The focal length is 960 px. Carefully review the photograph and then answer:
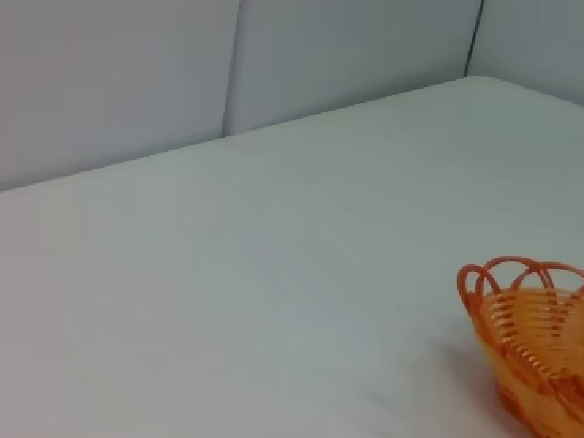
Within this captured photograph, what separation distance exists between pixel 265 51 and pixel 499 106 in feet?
0.914

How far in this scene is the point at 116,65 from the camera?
0.548 m

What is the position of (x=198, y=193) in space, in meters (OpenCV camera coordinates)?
(-0.053, -0.015, 0.558)

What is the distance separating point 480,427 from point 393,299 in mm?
103

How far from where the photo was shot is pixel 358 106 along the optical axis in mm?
777

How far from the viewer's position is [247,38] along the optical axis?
636mm

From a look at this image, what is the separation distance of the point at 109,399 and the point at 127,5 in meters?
0.253

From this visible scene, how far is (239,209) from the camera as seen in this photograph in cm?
54.7

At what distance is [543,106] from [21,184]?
0.519 meters

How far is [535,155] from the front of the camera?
2.418ft

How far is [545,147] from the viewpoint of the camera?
2.491 feet

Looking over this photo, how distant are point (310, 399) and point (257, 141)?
0.967 feet

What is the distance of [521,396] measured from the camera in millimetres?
373

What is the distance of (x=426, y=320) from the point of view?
1.525ft

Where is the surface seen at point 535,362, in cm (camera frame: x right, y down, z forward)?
(10.5, 6.2, 41.3)

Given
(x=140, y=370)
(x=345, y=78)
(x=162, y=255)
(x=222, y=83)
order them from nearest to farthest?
(x=140, y=370)
(x=162, y=255)
(x=222, y=83)
(x=345, y=78)

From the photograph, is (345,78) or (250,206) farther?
(345,78)

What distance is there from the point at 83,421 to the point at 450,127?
48.0 centimetres

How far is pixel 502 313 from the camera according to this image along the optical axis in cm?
42.2

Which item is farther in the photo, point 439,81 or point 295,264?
point 439,81

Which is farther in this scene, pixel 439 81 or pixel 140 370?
pixel 439 81

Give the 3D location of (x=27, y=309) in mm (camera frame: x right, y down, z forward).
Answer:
(-111, 38, 417)

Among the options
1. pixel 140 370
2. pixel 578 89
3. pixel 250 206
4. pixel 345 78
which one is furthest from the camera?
pixel 578 89
